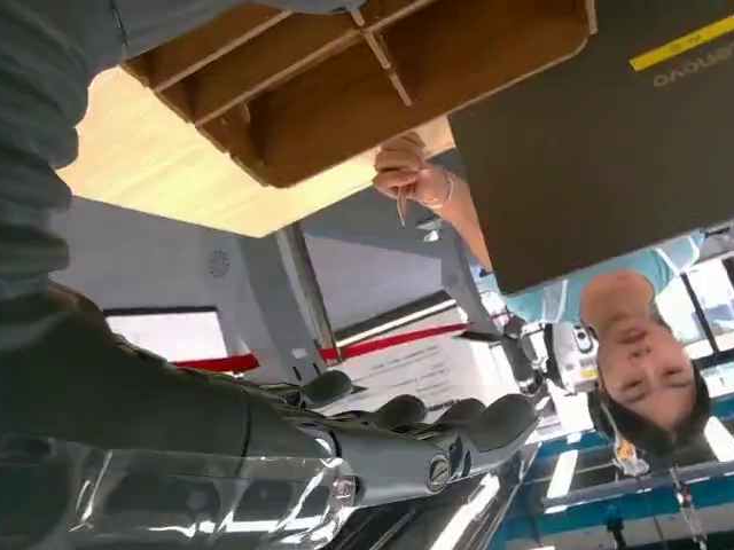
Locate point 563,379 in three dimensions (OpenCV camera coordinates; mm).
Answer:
(841, 448, 2050)

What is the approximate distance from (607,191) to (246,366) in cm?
140.0

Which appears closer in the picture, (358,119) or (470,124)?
(358,119)

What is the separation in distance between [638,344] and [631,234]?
57.6 cm

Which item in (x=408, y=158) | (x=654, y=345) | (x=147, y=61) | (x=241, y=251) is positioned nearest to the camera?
(x=147, y=61)

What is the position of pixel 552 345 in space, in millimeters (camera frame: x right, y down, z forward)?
(800, 304, 2077)

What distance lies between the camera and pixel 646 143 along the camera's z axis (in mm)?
333

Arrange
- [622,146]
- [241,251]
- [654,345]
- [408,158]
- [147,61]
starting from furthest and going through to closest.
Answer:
[241,251], [654,345], [408,158], [622,146], [147,61]

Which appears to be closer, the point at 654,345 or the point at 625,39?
the point at 625,39

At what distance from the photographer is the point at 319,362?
65.54 inches

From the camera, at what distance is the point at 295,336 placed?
1.645 m

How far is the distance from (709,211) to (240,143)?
0.960 feet

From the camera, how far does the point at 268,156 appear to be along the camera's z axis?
30.9cm

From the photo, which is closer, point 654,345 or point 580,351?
point 654,345

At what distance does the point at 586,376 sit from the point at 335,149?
2.038 meters

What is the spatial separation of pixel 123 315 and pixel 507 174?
3359 mm

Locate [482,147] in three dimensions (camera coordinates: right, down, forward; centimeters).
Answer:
(9.3, -10.3, 39.4)

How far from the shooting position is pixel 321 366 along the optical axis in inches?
65.43

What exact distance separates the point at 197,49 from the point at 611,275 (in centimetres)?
84.1

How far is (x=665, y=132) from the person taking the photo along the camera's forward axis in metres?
0.329

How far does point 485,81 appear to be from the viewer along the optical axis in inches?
10.26

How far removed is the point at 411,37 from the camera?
0.282 meters

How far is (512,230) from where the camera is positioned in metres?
0.354
